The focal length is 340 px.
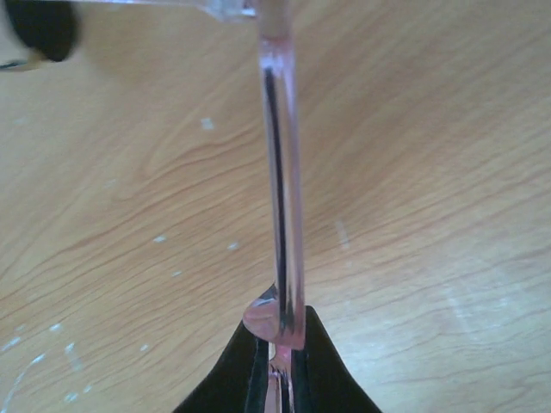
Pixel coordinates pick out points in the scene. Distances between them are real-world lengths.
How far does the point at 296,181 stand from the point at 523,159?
0.333 feet

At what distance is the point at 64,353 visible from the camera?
24.1 centimetres

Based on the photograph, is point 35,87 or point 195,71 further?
point 35,87

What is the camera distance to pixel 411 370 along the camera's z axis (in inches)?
6.69

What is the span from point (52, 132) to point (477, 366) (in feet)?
0.92

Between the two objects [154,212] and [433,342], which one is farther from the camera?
[154,212]

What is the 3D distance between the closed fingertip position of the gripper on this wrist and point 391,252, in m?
0.09

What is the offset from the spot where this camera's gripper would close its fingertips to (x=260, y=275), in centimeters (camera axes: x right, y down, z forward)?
(-1.0, 0.7, 9.2)

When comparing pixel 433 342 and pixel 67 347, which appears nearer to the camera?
pixel 433 342

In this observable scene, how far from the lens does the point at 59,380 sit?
9.69 inches

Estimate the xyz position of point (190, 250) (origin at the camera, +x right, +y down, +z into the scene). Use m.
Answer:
(-0.050, 0.027, 0.199)

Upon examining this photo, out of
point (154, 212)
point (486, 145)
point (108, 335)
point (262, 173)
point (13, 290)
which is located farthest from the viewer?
point (13, 290)

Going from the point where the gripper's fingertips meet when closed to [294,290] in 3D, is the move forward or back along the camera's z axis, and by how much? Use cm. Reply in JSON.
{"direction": "forward", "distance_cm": 8.6}

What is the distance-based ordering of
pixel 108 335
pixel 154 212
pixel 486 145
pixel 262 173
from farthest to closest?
pixel 108 335 > pixel 154 212 > pixel 262 173 > pixel 486 145

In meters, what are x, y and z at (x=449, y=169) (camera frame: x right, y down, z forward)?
(0.080, -0.016, 0.153)

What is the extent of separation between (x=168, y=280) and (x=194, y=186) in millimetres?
62

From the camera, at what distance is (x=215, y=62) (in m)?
0.18

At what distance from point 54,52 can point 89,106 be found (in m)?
0.04

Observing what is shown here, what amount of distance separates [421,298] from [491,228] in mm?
46

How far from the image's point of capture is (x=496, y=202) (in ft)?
0.49

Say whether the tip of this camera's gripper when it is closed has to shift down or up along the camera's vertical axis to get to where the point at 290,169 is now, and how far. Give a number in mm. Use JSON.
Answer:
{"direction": "up", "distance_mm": 51}

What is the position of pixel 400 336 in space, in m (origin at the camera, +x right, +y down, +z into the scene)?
(0.064, 0.067, 0.169)

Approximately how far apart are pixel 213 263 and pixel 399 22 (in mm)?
155

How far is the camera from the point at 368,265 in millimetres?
169

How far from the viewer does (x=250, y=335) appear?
0.242 ft

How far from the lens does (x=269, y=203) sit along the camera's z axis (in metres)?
0.18

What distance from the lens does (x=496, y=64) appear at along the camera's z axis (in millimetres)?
142
